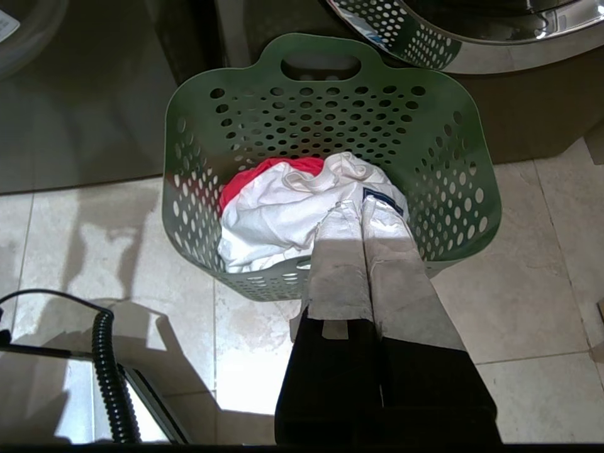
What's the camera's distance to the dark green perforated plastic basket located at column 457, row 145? 56.3 cm
